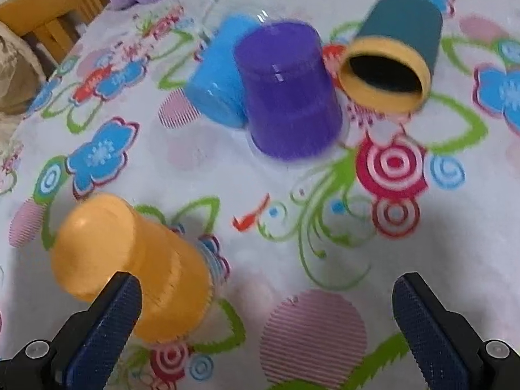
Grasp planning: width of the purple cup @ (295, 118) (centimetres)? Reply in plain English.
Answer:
A gripper closing on the purple cup @ (295, 118) needs an opening of about 5.5 cm.
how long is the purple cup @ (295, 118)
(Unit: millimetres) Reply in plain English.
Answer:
The true length of the purple cup @ (295, 118), not its pixel size, is 89 mm.
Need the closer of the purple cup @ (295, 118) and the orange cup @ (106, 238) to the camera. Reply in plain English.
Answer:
Comparing the purple cup @ (295, 118) with the orange cup @ (106, 238), the nearer to the camera is the orange cup.
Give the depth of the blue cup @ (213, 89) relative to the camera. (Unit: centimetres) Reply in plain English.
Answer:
The camera is separated from the blue cup @ (213, 89) by 23.6 cm.
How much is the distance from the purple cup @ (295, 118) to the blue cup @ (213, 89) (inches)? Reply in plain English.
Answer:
A string stretched from the purple cup @ (295, 118) to the blue cup @ (213, 89) would measure 2.6 in.
